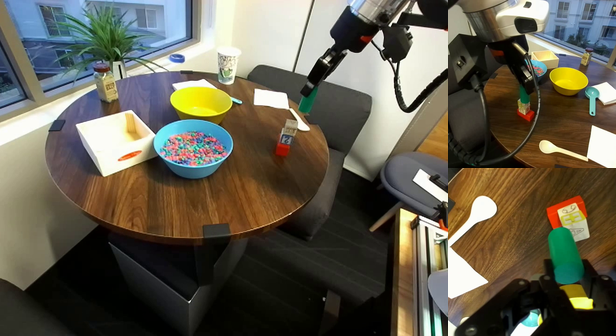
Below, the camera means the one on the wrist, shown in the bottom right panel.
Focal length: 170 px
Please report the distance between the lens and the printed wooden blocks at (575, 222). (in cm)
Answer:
21.9
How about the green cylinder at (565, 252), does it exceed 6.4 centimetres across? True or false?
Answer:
False
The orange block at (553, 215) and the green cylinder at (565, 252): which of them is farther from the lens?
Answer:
orange block
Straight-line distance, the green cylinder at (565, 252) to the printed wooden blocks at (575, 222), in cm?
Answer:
7.3
